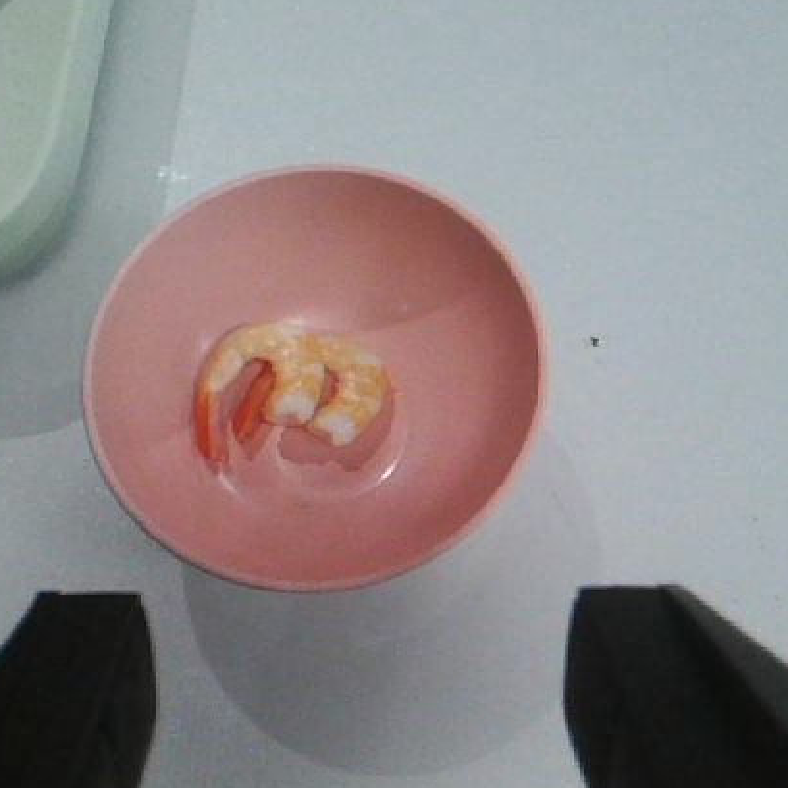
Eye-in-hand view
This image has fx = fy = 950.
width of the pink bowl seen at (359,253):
13 cm
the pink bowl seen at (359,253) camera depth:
32 cm
